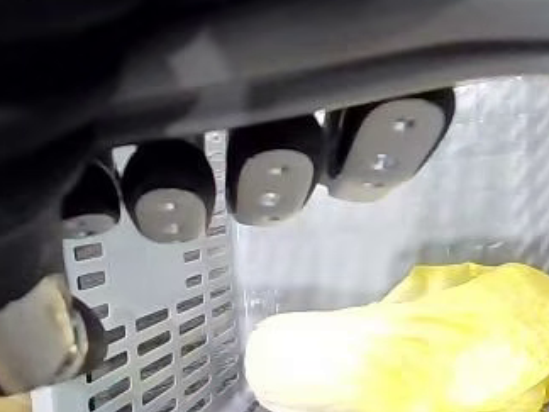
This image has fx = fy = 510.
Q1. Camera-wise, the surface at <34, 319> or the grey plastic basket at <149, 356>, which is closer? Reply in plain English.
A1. Of the two, the surface at <34, 319> and the grey plastic basket at <149, 356>, the one nearest the camera is the surface at <34, 319>.

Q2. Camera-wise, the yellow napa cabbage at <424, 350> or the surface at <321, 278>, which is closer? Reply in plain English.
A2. Of the two, the yellow napa cabbage at <424, 350> and the surface at <321, 278>, the one nearest the camera is the yellow napa cabbage at <424, 350>.

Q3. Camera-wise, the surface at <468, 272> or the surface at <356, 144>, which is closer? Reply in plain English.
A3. Of the two, the surface at <468, 272> and the surface at <356, 144>, the one nearest the camera is the surface at <356, 144>.

